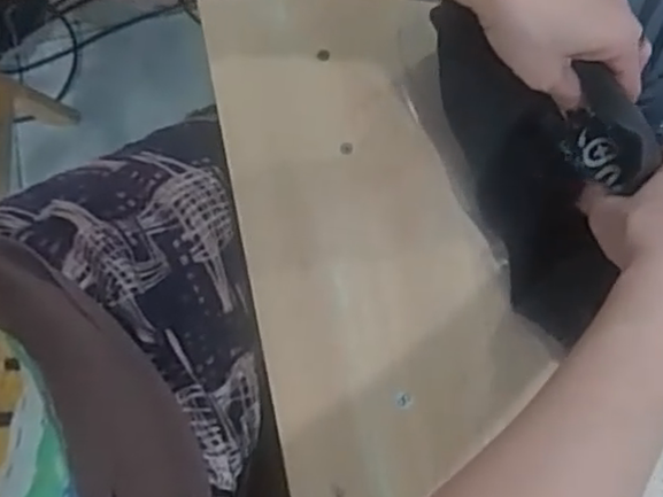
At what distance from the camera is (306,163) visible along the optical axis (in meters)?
0.48

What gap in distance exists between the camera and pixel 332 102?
48.6 cm

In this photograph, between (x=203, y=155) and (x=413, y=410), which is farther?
(x=203, y=155)

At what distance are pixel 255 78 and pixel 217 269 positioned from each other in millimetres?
123

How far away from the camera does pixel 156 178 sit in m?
0.48

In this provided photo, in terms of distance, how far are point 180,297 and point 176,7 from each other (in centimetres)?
105.0

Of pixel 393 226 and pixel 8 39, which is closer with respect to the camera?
pixel 393 226

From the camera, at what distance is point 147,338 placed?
43.3cm

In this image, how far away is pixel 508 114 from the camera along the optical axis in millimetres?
445

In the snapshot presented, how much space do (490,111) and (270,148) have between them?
0.448 feet

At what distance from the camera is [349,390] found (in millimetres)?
439

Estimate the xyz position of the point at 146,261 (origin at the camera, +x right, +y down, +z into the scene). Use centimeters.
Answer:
(-10.1, 0.6, 46.1)

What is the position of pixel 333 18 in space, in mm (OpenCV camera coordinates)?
(2, -150, 501)

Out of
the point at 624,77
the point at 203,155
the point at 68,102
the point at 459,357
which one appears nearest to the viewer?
the point at 624,77

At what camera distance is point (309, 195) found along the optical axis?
0.47 meters

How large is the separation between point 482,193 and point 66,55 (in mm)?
1141

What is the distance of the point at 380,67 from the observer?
48.9 cm

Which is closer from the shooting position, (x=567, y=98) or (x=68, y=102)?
(x=567, y=98)

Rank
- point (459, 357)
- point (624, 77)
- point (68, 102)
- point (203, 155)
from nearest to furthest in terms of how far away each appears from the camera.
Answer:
point (624, 77) < point (459, 357) < point (203, 155) < point (68, 102)

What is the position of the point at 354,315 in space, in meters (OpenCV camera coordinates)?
(0.015, 0.038, 0.452)

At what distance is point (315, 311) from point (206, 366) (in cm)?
6.7

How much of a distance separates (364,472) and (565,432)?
179mm

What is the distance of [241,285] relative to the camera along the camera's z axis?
476 millimetres
